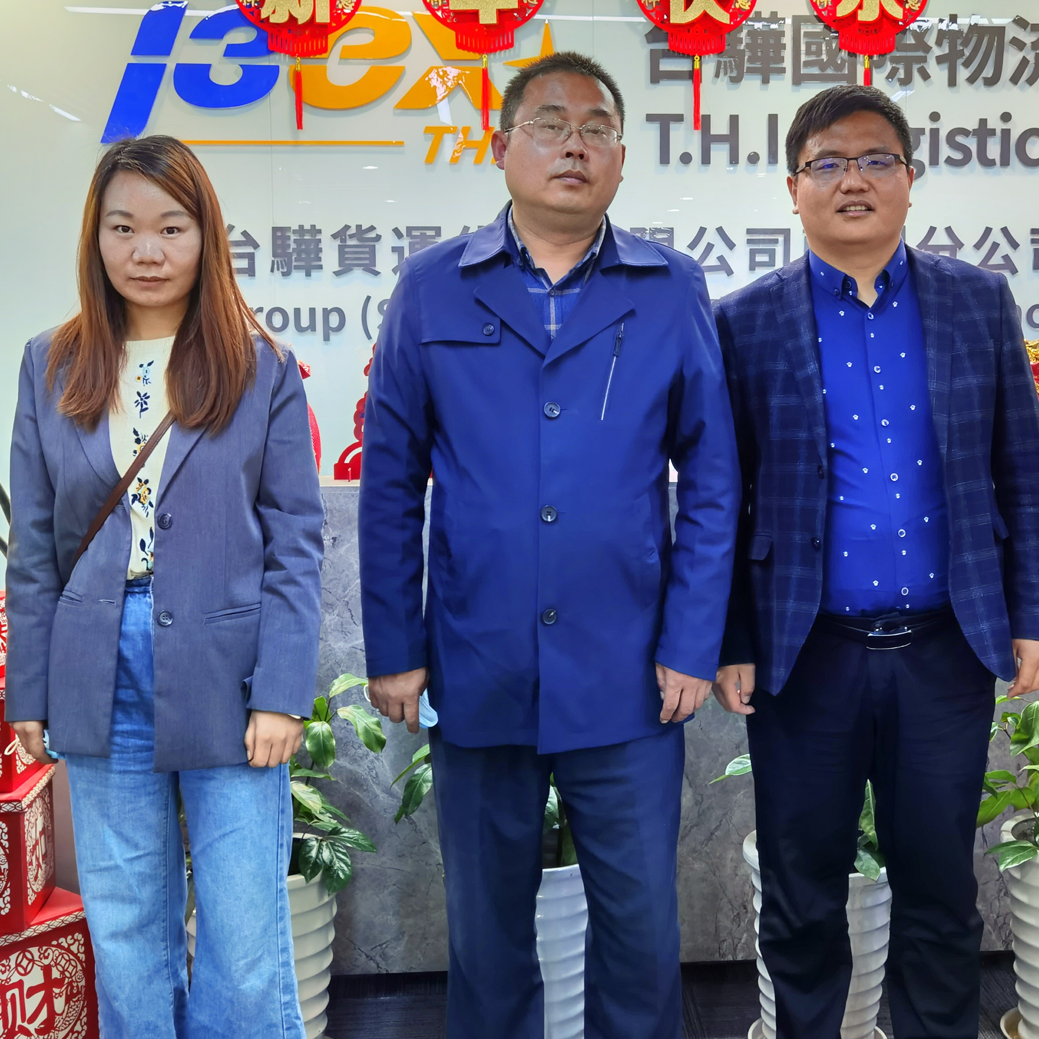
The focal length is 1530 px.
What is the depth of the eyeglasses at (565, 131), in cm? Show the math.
Edge pixels: (512, 130), (621, 137)
Physical span ≈ 16.8 cm
Apparent span = sqrt((621 - 512)^2 + (137 - 130)^2) = 109 px
Depth = focal length * physical span / apparent span = 1530 * 16.8 / 109 = 235.8 cm
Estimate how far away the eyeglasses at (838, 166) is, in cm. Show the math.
Edge pixels: (796, 173), (904, 158)
Physical span ≈ 16.5 cm
Apparent span = sqrt((904 - 796)^2 + (173 - 158)^2) = 109 px
Depth = focal length * physical span / apparent span = 1530 * 16.5 / 109 = 231.6 cm
